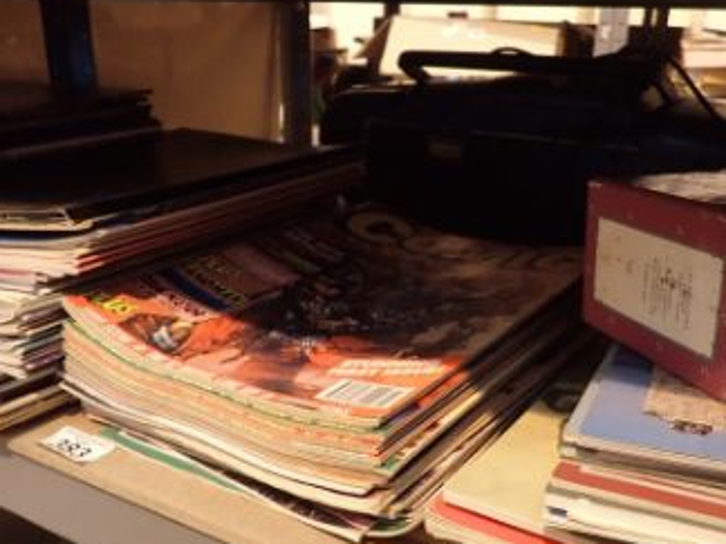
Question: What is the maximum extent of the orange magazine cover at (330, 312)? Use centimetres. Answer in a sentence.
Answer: It measures roughly 28.2 centimeters.

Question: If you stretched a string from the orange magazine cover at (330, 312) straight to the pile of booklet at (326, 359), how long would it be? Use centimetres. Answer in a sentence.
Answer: It's about 7.2 centimeters.

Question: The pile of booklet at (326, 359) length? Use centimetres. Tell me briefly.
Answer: close to 27.8 centimeters

